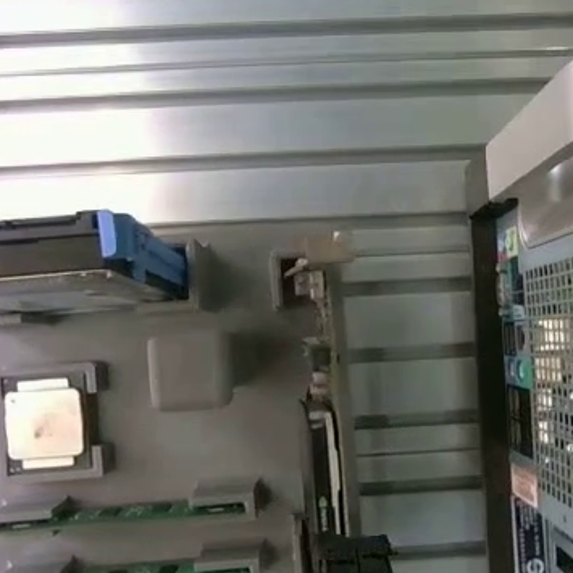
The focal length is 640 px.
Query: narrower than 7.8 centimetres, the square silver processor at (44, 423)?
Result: Yep
